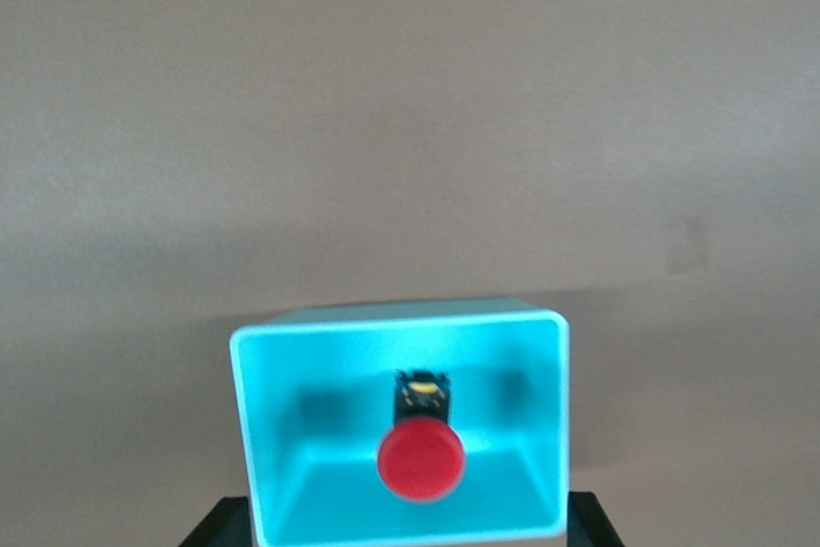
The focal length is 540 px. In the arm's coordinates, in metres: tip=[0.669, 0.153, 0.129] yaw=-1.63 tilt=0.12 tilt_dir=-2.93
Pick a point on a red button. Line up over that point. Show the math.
Red button: pixel (421, 462)
Going straight down, the gripper lands at: (417, 407)
Error right in the picture ≈ 0.001 m
Error up in the picture ≈ -0.017 m
Picture right, in the arm's axes = (cos(yaw), sin(yaw)) = (cos(-1.63), sin(-1.63)) = (-0.059, -0.998)
Picture up, in the arm's axes = (-sin(yaw), cos(yaw)) = (0.998, -0.059)
Move = error right × picture right + error up × picture up = 0.001 × (-0.059, -0.998) + (-0.017) × (0.998, -0.059) = (-0.017, 0.000) m
New position = tip + move = (0.669, 0.153) + (-0.017, 0.000) = (0.652, 0.153) m
Distance to move = √((-0.017)² + 0.000²) = 0.017 m
Lined up before the move (within 0.02 m)? 0.017 < 0.02, so yes
